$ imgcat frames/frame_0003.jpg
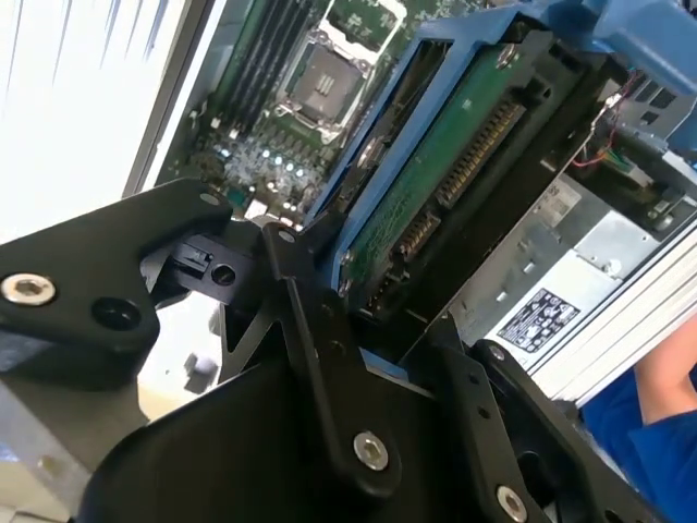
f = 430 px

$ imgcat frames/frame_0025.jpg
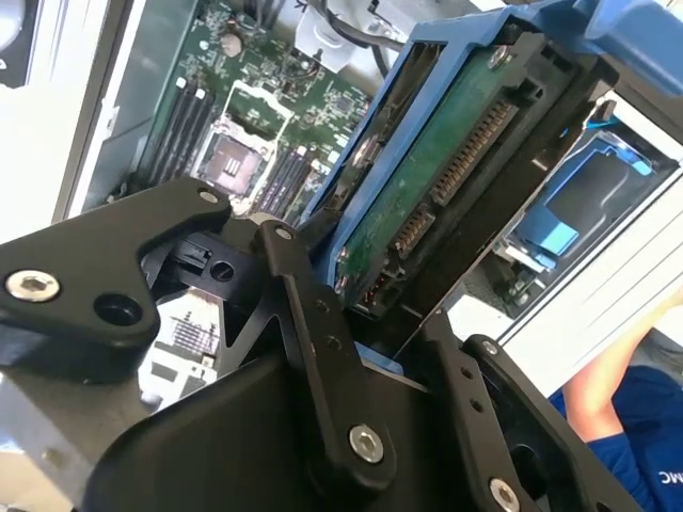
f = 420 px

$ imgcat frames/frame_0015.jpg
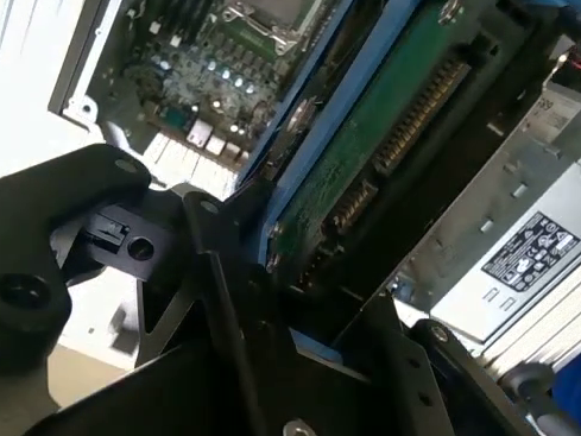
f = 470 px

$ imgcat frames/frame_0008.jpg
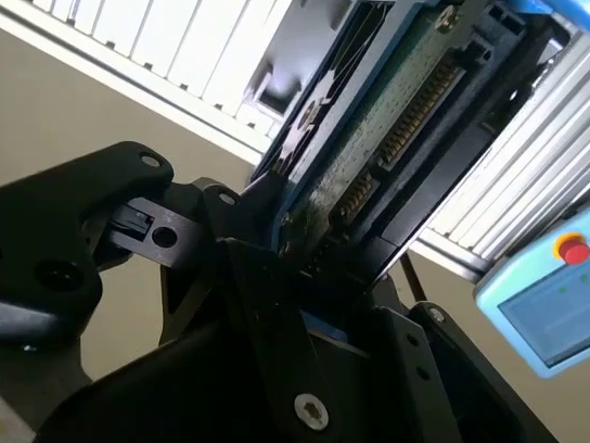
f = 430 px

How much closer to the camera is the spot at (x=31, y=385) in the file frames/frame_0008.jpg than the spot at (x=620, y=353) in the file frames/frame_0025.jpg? 0.707 metres
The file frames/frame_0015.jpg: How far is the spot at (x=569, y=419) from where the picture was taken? 0.649 metres
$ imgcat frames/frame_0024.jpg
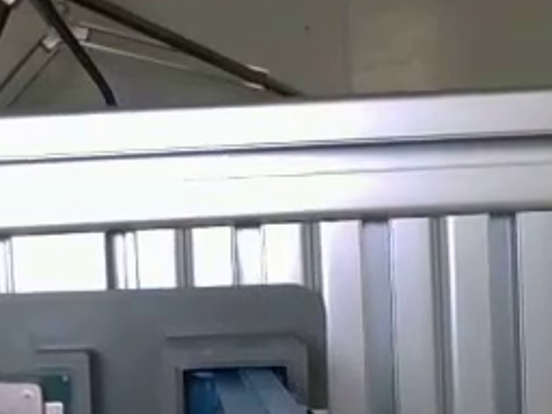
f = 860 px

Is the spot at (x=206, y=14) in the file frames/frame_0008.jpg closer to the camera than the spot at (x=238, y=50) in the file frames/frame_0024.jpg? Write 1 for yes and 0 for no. 1
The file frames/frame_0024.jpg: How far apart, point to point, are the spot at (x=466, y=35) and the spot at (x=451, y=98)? 0.871 metres
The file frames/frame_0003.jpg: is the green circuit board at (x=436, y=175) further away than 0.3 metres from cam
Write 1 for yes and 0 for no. 0
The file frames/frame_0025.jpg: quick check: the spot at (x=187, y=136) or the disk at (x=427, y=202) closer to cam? The disk at (x=427, y=202)
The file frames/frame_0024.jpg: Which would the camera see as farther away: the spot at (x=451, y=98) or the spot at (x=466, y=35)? The spot at (x=466, y=35)
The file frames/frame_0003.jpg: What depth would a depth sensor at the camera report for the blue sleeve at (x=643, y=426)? 0.839 metres
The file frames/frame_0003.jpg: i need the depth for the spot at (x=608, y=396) 0.953 metres
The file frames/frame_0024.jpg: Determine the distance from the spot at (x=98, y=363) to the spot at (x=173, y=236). 0.046 metres
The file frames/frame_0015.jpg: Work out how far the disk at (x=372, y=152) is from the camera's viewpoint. 0.106 metres
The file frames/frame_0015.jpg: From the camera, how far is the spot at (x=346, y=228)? 0.110 metres
